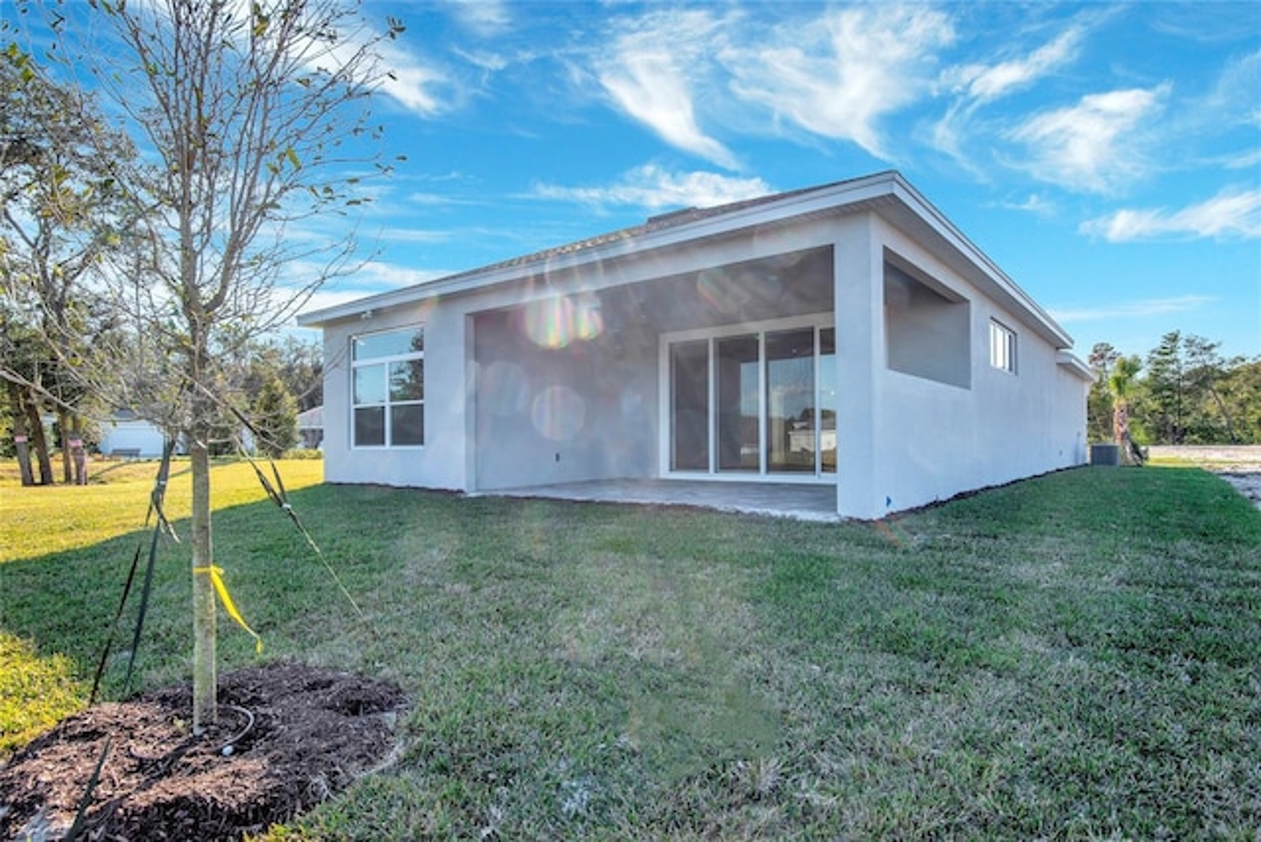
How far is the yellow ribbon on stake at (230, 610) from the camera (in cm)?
204.7
